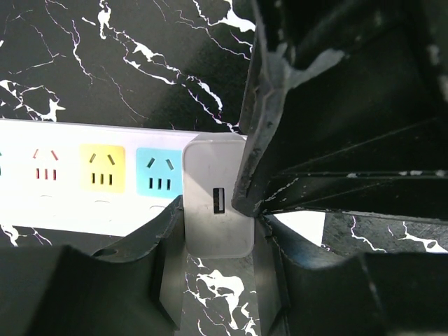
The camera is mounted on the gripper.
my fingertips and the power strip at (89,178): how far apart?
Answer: around 103 mm
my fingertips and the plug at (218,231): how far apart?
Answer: around 28 mm
